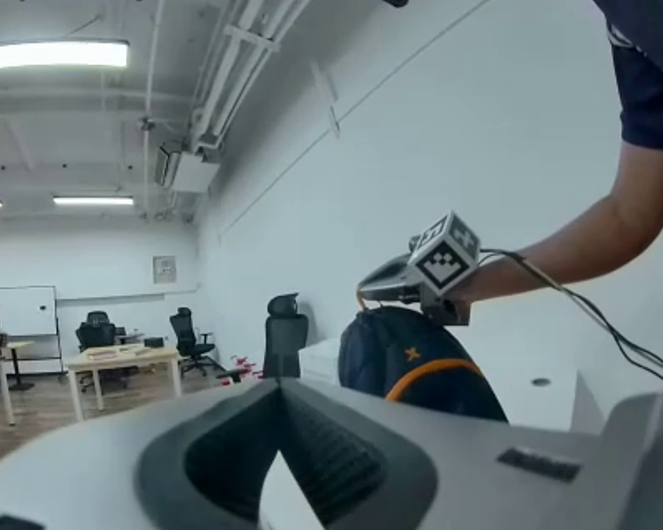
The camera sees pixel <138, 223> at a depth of 3960mm.
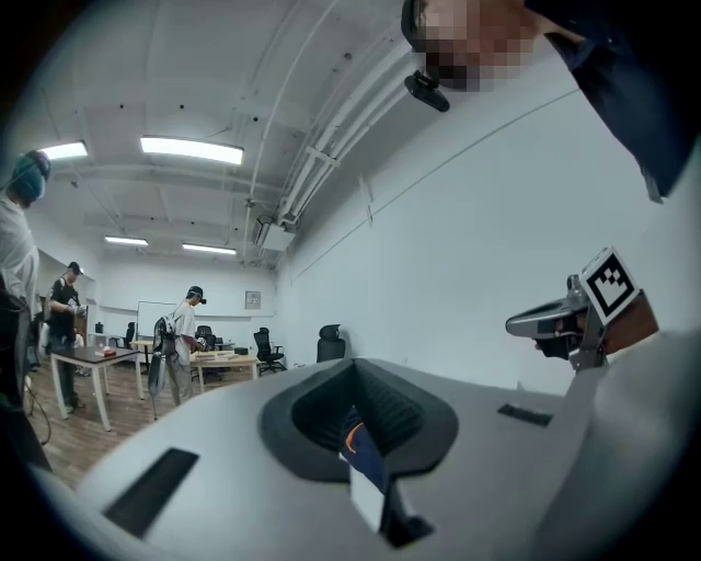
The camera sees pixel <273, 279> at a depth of 5023mm.
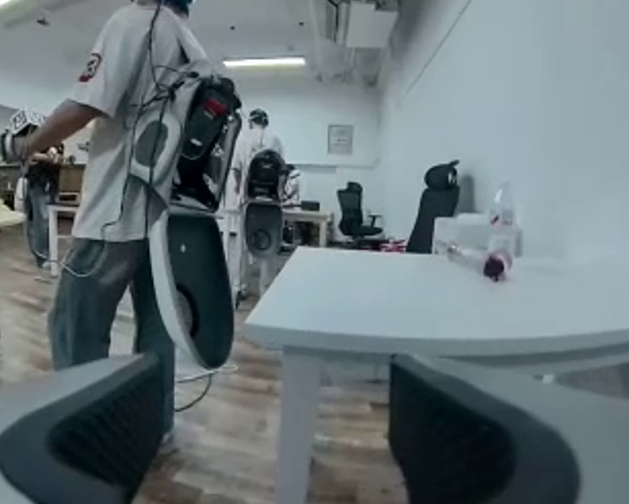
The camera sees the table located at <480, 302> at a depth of 493mm.
